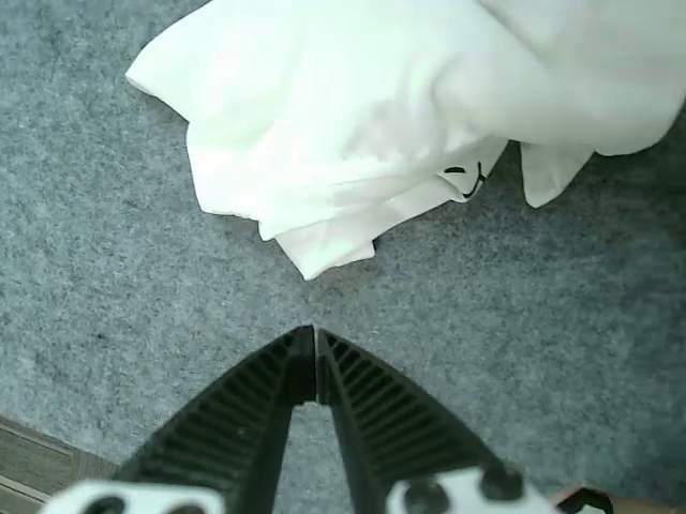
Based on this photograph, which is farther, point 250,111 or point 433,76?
point 250,111

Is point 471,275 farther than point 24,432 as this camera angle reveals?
No

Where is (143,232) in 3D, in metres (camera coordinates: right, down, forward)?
(-0.110, -0.014, 0.269)

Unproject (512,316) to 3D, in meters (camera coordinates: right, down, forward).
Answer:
(0.086, 0.029, 0.242)

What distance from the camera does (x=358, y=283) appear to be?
0.253 metres

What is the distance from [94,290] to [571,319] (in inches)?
10.20

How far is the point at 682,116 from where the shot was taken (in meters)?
0.213

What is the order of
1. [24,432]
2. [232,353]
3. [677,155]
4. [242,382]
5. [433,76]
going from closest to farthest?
[242,382], [433,76], [677,155], [232,353], [24,432]

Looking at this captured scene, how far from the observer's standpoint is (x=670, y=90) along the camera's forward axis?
0.622 feet

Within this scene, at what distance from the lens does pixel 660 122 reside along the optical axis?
0.638ft

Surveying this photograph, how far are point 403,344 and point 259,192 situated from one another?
0.109 meters

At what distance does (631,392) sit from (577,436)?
34 mm

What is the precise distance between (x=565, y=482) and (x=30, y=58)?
1.186 ft

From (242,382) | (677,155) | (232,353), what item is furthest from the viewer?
(232,353)

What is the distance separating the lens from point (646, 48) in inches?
7.23

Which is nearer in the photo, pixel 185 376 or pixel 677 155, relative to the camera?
pixel 677 155

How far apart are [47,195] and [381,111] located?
20.2 centimetres

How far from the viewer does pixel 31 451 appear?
3.764 ft

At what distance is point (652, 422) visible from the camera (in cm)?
23.8

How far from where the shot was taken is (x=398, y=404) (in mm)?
100

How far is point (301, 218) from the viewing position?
0.718ft

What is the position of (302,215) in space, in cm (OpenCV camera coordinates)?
(-1.7, -1.9, 21.8)
